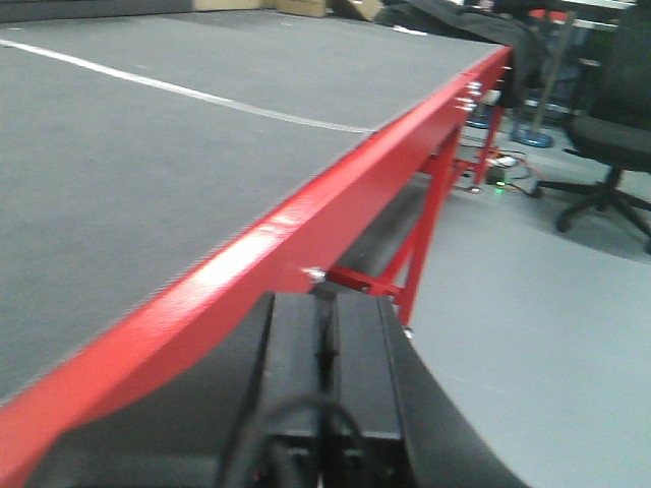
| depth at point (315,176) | 50.5cm |
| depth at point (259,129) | 62.7cm |
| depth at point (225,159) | 52.6cm |
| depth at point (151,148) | 53.2cm |
